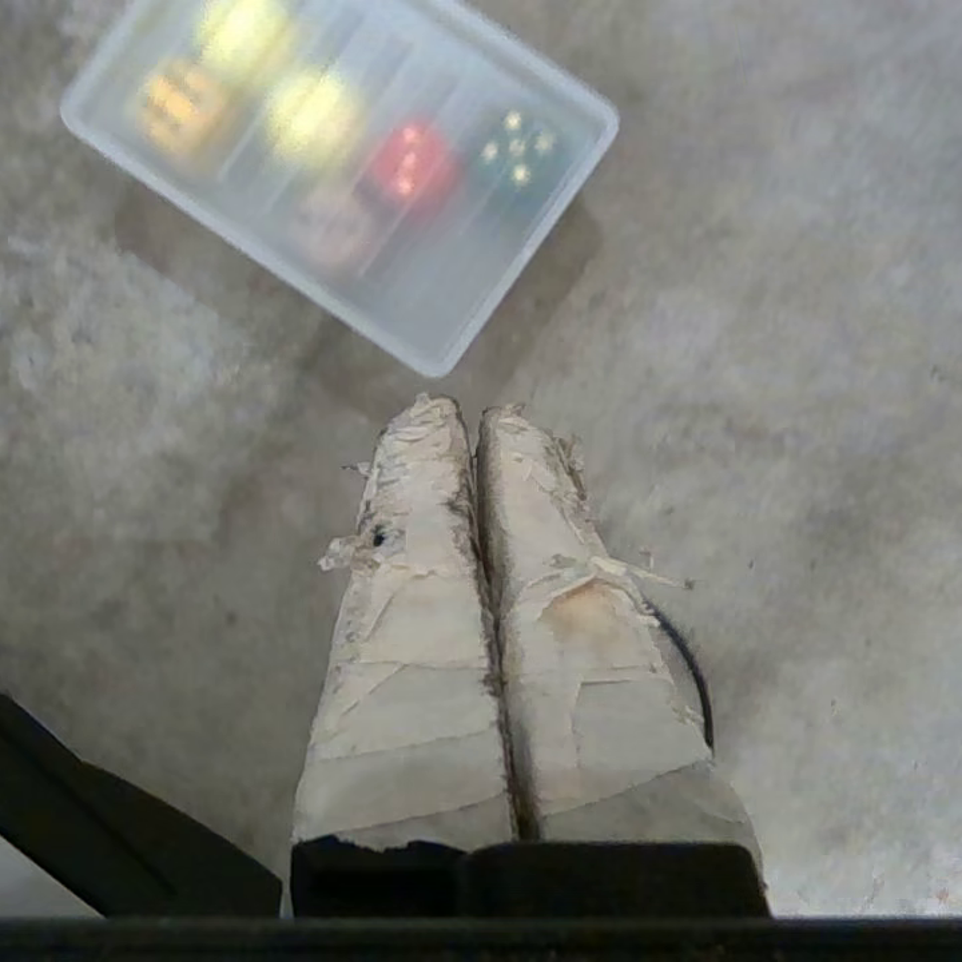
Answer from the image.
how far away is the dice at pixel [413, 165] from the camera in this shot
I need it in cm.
49.6 centimetres.
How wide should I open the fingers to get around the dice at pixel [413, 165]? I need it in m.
0.048 metres.
